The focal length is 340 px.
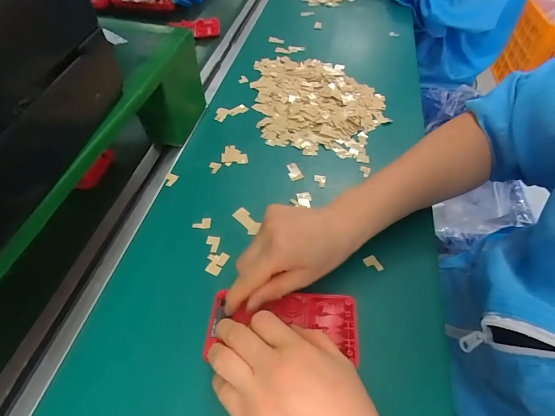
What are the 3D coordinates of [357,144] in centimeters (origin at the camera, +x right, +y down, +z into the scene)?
(10.4, -8.3, 43.8)

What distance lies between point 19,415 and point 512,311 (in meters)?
0.351

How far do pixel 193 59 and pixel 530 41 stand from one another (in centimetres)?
165.2

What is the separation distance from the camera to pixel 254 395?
215 mm

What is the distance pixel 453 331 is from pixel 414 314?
0.075 metres

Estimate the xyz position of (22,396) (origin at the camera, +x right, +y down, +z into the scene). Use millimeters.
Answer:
(-187, 138, 260)

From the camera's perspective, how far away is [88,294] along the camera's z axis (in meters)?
0.309

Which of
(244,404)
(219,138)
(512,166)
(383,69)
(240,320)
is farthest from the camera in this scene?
(383,69)

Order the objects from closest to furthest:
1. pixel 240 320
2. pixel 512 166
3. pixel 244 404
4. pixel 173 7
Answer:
pixel 244 404, pixel 240 320, pixel 512 166, pixel 173 7

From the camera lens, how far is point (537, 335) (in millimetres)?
191

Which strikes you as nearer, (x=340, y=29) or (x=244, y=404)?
(x=244, y=404)

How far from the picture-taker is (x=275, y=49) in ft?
1.940

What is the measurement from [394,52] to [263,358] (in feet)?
2.509

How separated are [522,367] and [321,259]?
0.152 m

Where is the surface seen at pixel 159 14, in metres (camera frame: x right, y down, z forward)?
(-0.231, -0.383, 0.688)

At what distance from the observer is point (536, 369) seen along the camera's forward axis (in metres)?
0.199

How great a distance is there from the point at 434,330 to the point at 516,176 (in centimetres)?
17.9

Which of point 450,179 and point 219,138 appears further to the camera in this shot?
point 219,138

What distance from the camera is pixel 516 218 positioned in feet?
1.796

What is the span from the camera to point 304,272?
11.09 inches

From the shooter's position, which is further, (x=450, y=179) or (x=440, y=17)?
(x=440, y=17)

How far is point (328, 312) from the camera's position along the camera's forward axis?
29.9cm

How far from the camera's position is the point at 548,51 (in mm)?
1493
